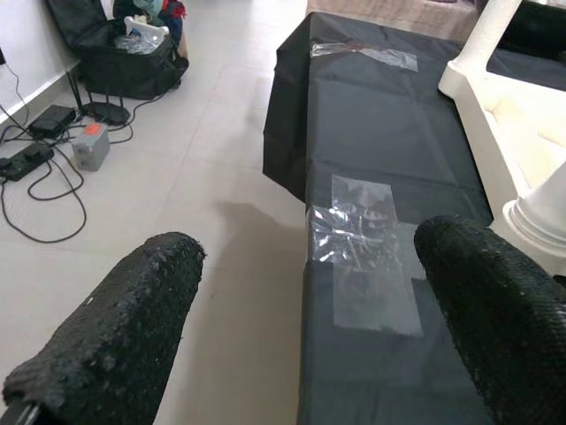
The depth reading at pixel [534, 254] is 271 millimeters.
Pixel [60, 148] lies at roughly 1346 millimeters from the camera.
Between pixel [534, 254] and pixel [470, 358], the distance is 245 millimeters.
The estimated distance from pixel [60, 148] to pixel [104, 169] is 209 millimeters.
